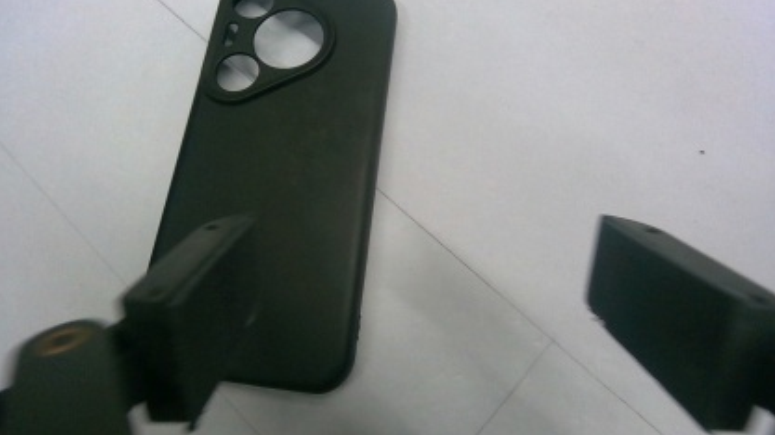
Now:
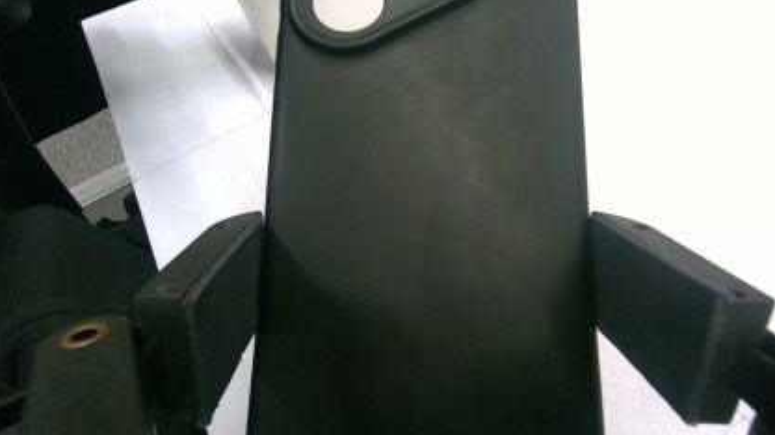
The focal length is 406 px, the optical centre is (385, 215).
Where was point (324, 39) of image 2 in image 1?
moved
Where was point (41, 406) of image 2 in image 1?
on the gripper
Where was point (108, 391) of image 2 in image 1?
on the gripper
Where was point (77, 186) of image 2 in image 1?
out of view
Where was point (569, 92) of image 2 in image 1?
moved
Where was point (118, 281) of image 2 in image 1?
out of view
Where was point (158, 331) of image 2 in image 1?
on the gripper
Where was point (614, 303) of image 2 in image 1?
on the gripper
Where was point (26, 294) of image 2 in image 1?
out of view
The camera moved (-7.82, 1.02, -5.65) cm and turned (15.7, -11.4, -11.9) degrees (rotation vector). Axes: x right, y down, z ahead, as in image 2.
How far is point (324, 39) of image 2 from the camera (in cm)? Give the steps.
Same point in image 1: it moved, so can't triangulate
Estimated depth ≈ 8.5 cm
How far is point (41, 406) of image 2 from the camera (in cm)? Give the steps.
Same point in image 1: it moves with the camera, so can't triangulate
Estimated depth ≈ 4.2 cm
